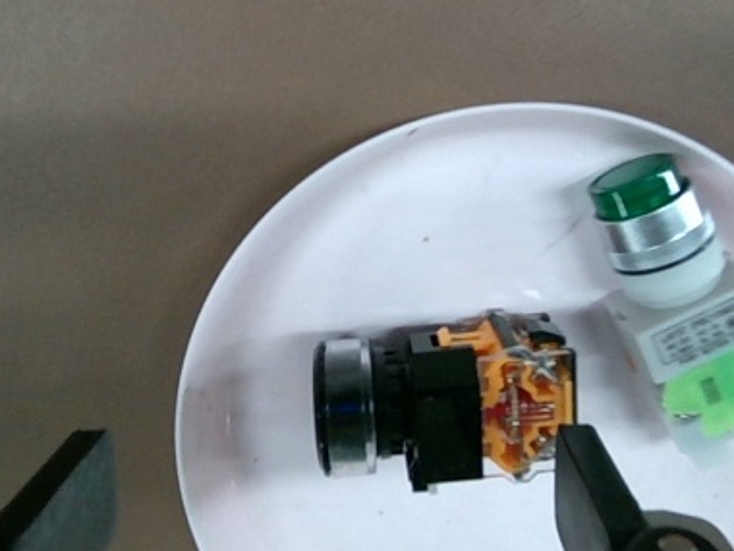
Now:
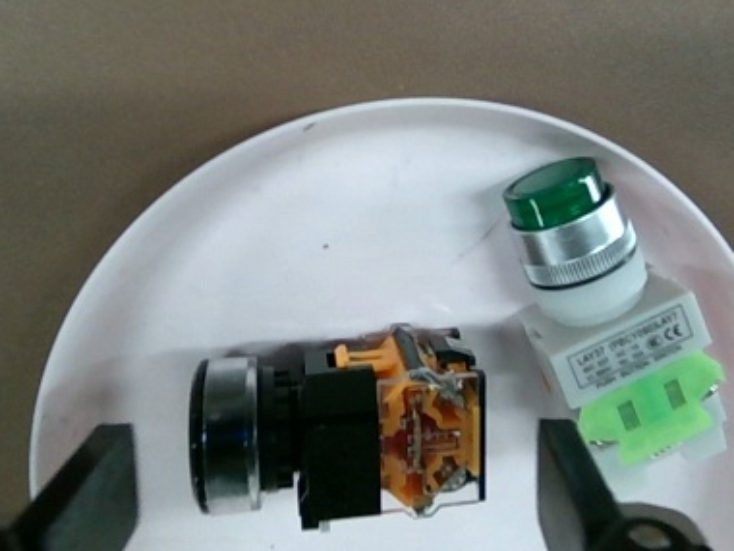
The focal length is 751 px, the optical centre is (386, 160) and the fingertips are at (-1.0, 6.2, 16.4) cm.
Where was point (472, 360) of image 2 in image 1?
[562, 340]
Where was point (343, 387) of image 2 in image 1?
[446, 364]
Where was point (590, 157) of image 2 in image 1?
[668, 153]
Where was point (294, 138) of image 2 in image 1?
[397, 143]
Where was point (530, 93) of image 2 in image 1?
[610, 96]
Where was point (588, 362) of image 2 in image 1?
[671, 340]
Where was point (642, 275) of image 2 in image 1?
[720, 261]
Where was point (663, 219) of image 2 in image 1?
out of view
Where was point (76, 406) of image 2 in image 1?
[212, 383]
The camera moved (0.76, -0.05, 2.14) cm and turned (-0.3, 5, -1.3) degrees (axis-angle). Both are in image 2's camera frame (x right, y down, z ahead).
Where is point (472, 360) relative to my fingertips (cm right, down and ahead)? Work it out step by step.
Same point in image 1: (562, 340)
Lens distortion: small
Without the rotation = (562, 340) rotated by (0.3, -5, 1.3) degrees = (490, 336)
Parallax in y = 336 − 360 = -24 px
Pixels from centre = 336 − 160 = 176 px
Depth = (focal length × move down − pixels from centre × move ahead) ÷ parallax = (751 × (-0.05) − 176 × 2.14) ÷ (-24) = (-37.55 − 376.64) ÷ (-24) = -414.19 ÷ (-24) = 17.3 cm
Right of the camera = (x − centre x) × depth ÷ focal length = (472 − 386) × 17.3 ÷ 751 = 2.0 cm
Down from the camera = (y − centre y) × depth ÷ focal length = (360 − 160) × 17.3 ÷ 751 = 4.6 cm
Offset = (right, down, depth) − fingertips = (2.0, 4.6, 17.3) − (-1.0, 6.2, 16.4) = (3.0, -1.6, 0.9) cm
Is that point where the fingertips would close? maybe
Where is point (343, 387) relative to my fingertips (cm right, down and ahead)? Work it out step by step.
Same point in image 1: (446, 364)
Lens distortion: small
Without the rotation = (446, 364) rotated by (0.3, -5, 1.3) degrees = (376, 360)
Parallax in x = 376 − 343 = 33 px
Pixels from centre = 376 − 386 = -10 px
Depth = (focal length × move right − pixels from centre × move ahead) ÷ parallax = (751 × 0.76 − (-10) × 2.14) ÷ 33 = (570.76 − (-21.4)) ÷ 33 = 592.16 ÷ 33 = 17.9 cm
Right of the camera = (x − centre x) × depth ÷ focal length = (343 − 386) × 17.9 ÷ 751 = -1.0 cm
Down from the camera = (y − centre y) × depth ÷ focal length = (387 − 160) × 17.9 ÷ 751 = 5.4 cm
Offset = (right, down, depth) − fingertips = (-1.0, 5.4, 17.9) − (-1.0, 6.2, 16.4) = (0.0, -0.8, 1.5) cm
Is that point where the fingertips would close? no
